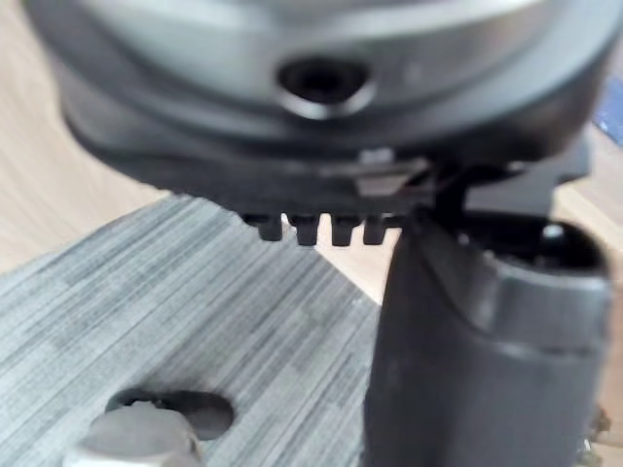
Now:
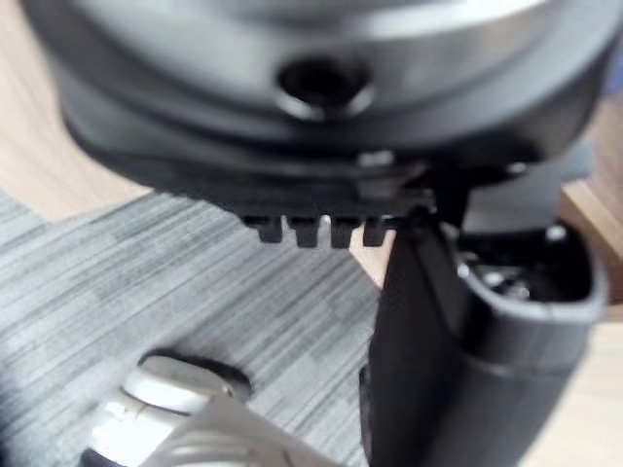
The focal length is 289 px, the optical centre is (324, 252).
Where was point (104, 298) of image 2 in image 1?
[62, 347]
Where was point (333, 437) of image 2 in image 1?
[329, 445]
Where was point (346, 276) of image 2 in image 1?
[317, 279]
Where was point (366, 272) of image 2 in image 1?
[339, 272]
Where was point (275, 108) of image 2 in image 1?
moved
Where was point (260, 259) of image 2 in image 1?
[224, 278]
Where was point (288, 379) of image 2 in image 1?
[273, 395]
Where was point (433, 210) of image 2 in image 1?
on the gripper
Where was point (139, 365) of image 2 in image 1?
[108, 410]
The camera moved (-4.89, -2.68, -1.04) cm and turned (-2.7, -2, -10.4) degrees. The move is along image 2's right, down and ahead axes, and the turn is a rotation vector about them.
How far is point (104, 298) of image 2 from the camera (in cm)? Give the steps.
In image 1: (62, 347)
Lens distortion: small
With the camera's turn undone = (62, 347) rotated by (2.7, 2, 10.4) degrees = (71, 284)
Shift in x = 71 - 104 = -33 px
Pixels from centre = 71 - 324 = -253 px
Depth = (focal length * move right - pixels from centre * move ahead) / shift = (289 * (-4.89) - (-253) * (-1.04)) / (-33) = (-1413.21 - 263.12) / (-33) = -1676.33 / (-33) = 50.8 cm
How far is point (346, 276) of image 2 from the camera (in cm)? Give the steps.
In image 1: (317, 279)
Lens distortion: small
With the camera's turn undone = (317, 279) rotated by (2.7, 2, 10.4) degrees = (324, 265)
Shift in x = 324 - 346 = -22 px
Pixels from centre = 324 - 324 = 0 px
Depth = (focal length * move right - pixels from centre * move ahead) / shift = (289 * (-4.89) - 0 * (-1.04)) / (-22) = (-1413.21 - 0) / (-22) = -1413.21 / (-22) = 64.2 cm
